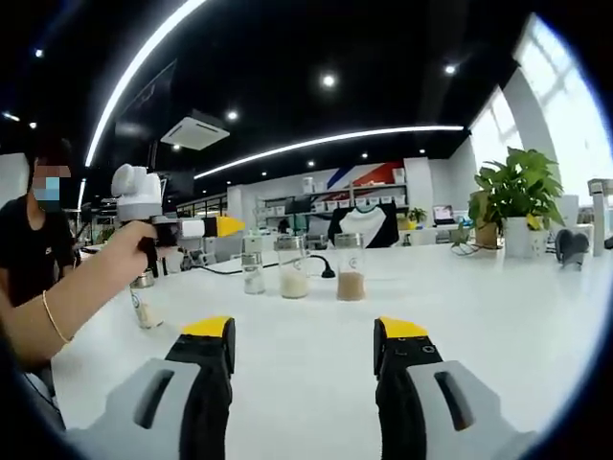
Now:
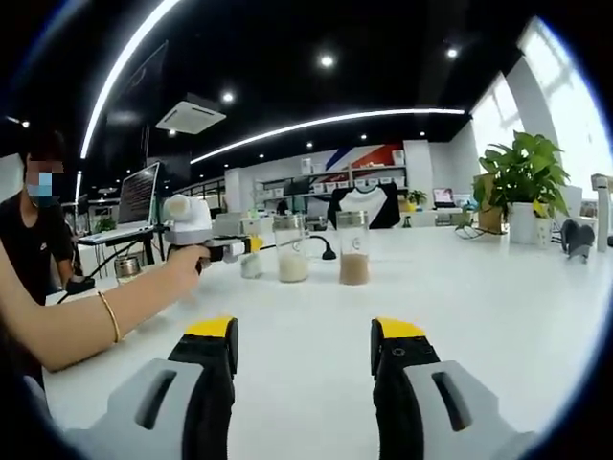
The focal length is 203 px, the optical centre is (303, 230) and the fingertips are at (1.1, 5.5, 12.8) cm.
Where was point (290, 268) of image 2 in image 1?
[291, 285]
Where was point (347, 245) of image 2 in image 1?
[344, 265]
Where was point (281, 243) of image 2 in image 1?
[283, 262]
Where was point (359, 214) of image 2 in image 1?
[355, 236]
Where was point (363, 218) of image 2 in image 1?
[359, 239]
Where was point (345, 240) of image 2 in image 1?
[342, 259]
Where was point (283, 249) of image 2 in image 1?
[285, 267]
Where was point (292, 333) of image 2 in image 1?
[293, 341]
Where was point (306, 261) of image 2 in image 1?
[306, 278]
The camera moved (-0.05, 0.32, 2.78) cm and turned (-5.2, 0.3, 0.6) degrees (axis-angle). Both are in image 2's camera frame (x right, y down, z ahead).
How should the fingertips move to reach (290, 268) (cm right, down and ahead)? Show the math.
Match in image 1: (291, 285)
Lens distortion: small
Without the rotation = (291, 285) rotated by (5.2, -0.3, -0.6) degrees = (291, 266)
Parallax in y = 266 - 268 = -2 px, too small to triangulate
Estimated depth ≈ 35.7 cm
Right of the camera ≈ -2.4 cm
Down from the camera ≈ 6.9 cm
Offset = (right, down, depth) - fingertips = (-2.4, 6.9, 35.7) - (1.1, 5.5, 12.8) = (-3.5, 1.4, 22.9) cm
Between the fingers? no
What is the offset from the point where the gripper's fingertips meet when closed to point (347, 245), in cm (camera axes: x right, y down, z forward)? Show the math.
Match in image 1: (344, 265)
Lens distortion: small
Without the rotation = (344, 265) rotated by (5.2, -0.3, -0.6) degrees = (343, 246)
Parallax in x = 343 - 347 = -4 px, too small to triangulate
Estimated depth ≈ 32.7 cm
Right of the camera ≈ 7.1 cm
Down from the camera ≈ 2.6 cm
Offset = (right, down, depth) - fingertips = (7.1, 2.6, 32.7) - (1.1, 5.5, 12.8) = (6.0, -2.9, 19.9) cm
Between the fingers? no
